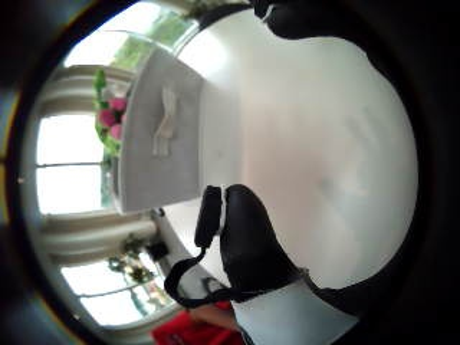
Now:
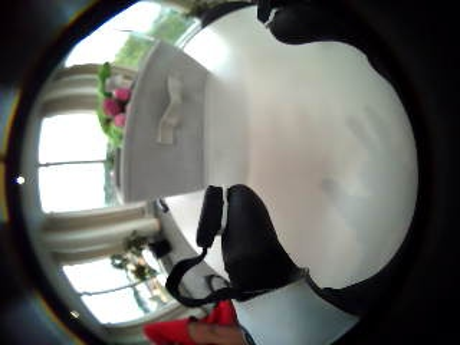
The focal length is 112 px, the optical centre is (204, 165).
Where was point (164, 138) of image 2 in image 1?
[160, 150]
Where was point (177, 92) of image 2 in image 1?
[172, 103]
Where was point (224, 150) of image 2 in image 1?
[219, 159]
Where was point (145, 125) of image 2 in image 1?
[141, 138]
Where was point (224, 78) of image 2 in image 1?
[220, 86]
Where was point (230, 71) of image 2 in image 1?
[225, 79]
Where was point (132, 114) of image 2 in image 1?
[128, 125]
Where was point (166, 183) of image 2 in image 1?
[162, 193]
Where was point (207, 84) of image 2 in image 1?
[203, 92]
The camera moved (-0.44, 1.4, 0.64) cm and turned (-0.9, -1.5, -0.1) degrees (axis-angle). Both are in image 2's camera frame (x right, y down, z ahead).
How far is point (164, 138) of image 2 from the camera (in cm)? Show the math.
Same point in image 1: (160, 150)
Lens distortion: small
Corrected for the turn = (160, 150) rotated by (0.9, 1.5, 0.1) degrees = (163, 148)
Parallax in y = 148 − 138 = 10 px
Pixels from centre = 148 − 165 = -17 px
Depth = (focal length × move down − pixels from centre × move ahead) / parallax = (112 × 1.4 − (-17) × 0.64) / 10 = (156.8 − (-10.88)) / 10 = 167.68 / 10 = 16.8 cm
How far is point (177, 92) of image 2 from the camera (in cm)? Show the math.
Same point in image 1: (172, 103)
Lens distortion: too large to triangulate
Estimated depth ≈ 16.4 cm
